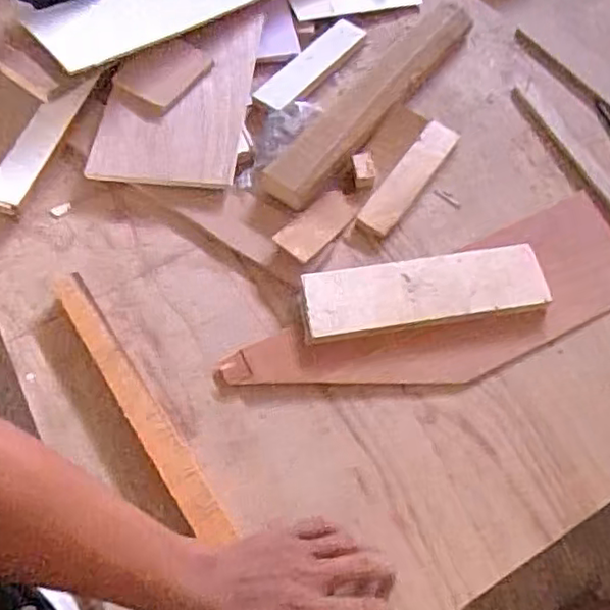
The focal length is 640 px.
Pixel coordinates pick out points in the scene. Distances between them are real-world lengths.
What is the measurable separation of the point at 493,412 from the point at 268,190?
0.329 metres

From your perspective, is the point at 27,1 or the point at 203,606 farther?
the point at 27,1

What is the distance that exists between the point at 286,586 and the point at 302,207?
1.251 feet

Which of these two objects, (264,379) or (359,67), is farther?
(359,67)

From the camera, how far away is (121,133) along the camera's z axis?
2.482 feet

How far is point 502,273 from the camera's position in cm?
66.2

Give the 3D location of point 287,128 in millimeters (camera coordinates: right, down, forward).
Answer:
(-22, -210, 745)

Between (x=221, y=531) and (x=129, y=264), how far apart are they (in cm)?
29.6

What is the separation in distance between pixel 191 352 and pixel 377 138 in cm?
33.1

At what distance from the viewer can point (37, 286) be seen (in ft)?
2.261

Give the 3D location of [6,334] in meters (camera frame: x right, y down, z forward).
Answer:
(-0.314, 0.029, 0.673)

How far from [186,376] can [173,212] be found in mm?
191

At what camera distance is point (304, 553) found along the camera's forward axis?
1.739ft

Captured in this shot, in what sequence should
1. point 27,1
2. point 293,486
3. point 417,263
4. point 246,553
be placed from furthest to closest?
point 27,1 > point 417,263 > point 293,486 > point 246,553

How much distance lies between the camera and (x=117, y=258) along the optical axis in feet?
2.308

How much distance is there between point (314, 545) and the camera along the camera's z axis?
535mm

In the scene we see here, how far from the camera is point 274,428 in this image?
629 mm

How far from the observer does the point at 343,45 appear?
0.830 m

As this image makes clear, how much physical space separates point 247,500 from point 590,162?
1.778 ft

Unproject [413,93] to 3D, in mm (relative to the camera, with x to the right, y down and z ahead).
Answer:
(136, -267, 791)

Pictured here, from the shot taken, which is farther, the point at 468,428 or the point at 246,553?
the point at 468,428

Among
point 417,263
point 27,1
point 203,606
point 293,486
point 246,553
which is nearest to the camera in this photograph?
point 203,606

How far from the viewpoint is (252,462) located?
620mm
